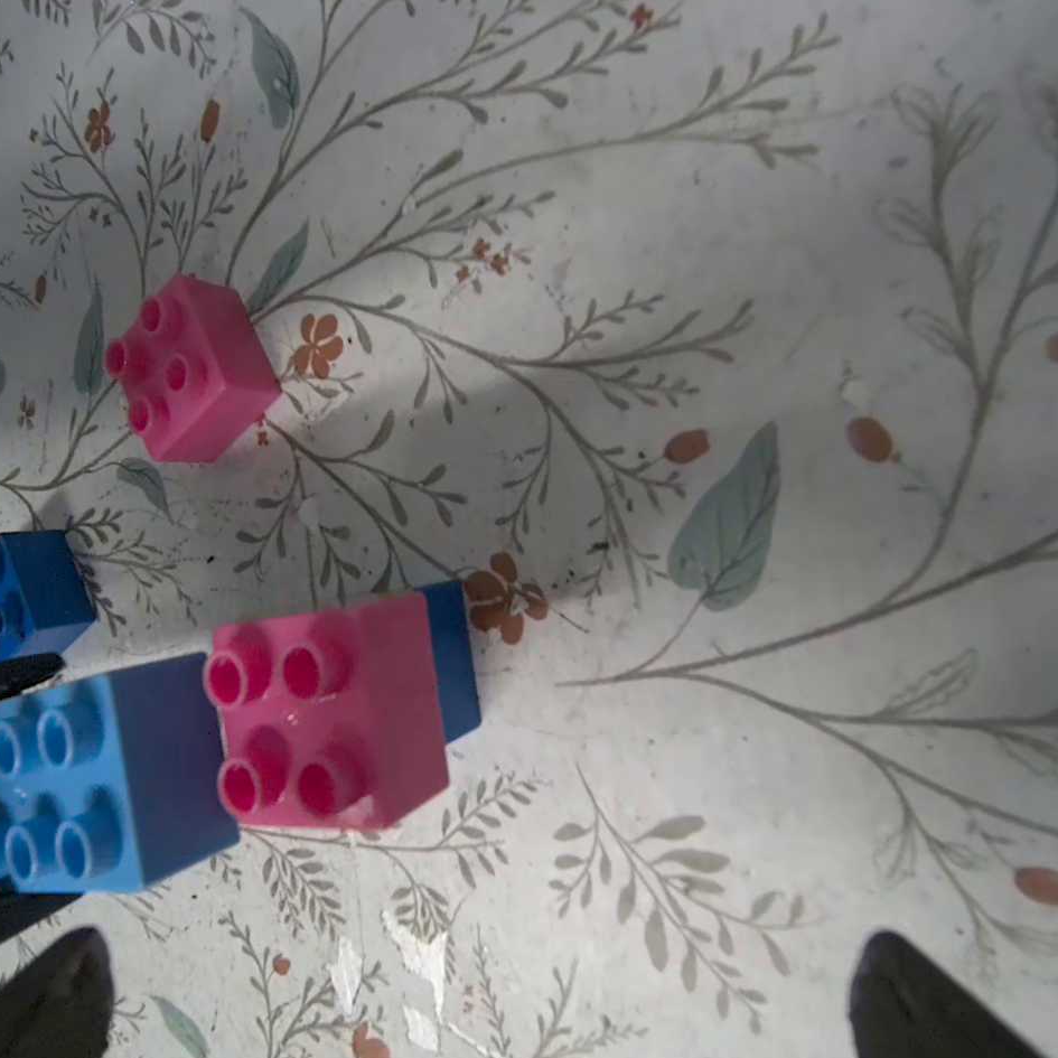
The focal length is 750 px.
gripper opening for the pink brick near 189,362:
0.04 m
range to the pink brick near 189,362:
0.18 m
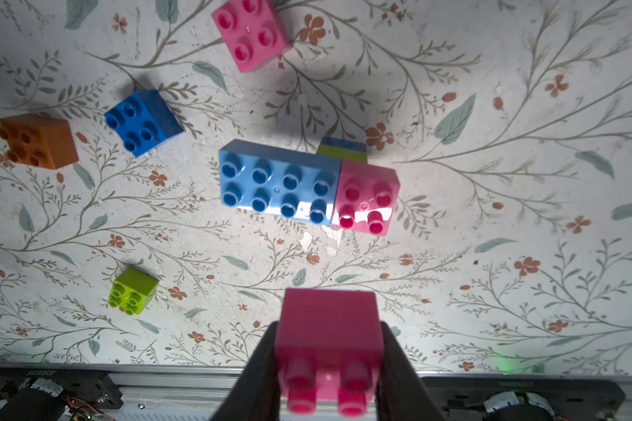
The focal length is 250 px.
range to the pink square near 246,18:
0.14 m
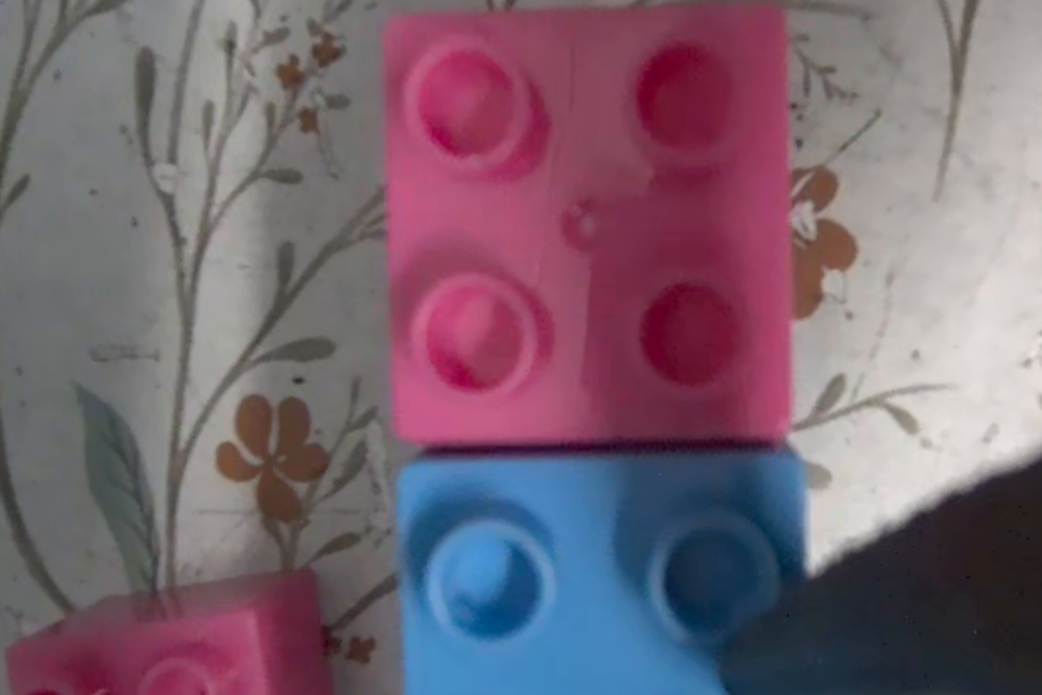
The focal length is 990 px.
range to the pink brick near 590,135:
0.08 m
